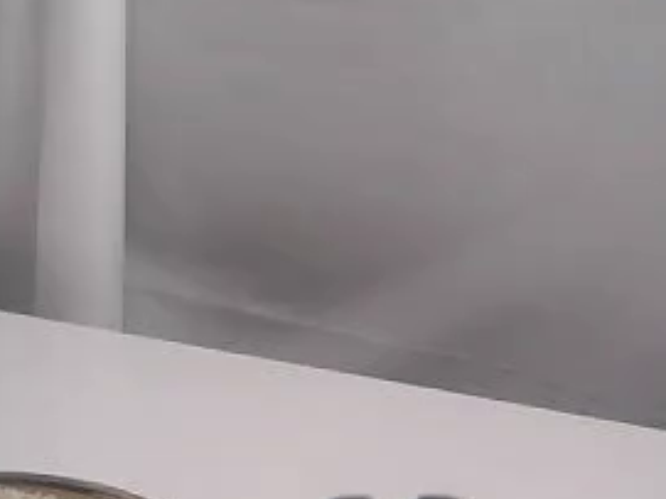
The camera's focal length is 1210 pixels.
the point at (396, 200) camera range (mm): 888
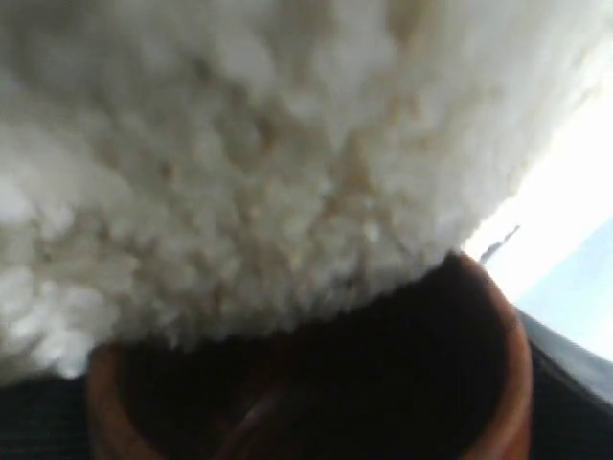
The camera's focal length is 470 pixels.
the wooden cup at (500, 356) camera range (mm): 84
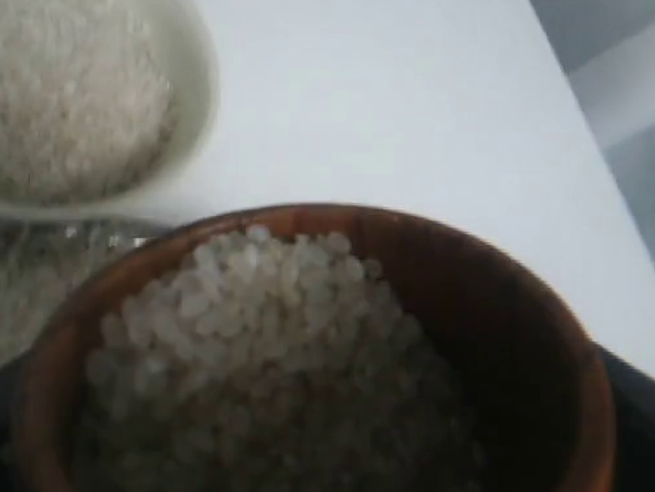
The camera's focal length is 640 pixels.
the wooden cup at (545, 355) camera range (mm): 96
